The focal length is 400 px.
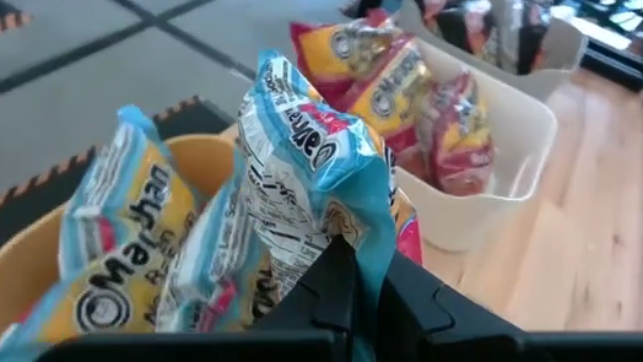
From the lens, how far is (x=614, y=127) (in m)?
0.51

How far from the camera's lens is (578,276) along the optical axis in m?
0.33

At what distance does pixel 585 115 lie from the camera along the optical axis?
0.52m

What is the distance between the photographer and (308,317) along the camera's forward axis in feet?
0.20

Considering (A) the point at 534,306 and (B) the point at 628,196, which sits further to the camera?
(B) the point at 628,196

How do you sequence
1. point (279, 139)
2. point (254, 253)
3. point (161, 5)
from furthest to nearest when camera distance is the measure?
1. point (161, 5)
2. point (254, 253)
3. point (279, 139)

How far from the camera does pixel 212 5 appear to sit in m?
2.16

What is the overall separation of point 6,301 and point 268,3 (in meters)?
2.40

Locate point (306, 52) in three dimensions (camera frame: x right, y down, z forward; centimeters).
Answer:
(-1.1, -9.3, 28.9)

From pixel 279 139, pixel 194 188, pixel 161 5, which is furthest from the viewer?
pixel 161 5

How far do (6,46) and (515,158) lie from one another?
2.01 metres

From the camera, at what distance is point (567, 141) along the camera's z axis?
46.8 cm

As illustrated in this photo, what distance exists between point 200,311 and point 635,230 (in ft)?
1.41

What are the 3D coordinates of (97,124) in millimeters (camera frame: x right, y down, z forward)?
(-819, -206, 1443)

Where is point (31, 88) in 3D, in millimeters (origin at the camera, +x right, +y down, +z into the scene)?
(-1097, -348, 1487)

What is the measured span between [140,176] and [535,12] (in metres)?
0.41

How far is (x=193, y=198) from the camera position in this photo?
0.702 ft

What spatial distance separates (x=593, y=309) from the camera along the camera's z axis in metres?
0.32

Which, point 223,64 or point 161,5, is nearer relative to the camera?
point 223,64

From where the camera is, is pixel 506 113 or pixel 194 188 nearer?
pixel 194 188

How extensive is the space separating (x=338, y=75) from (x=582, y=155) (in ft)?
1.08

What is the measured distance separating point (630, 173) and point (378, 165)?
19.45 inches

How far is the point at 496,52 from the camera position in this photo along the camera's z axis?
0.43 metres
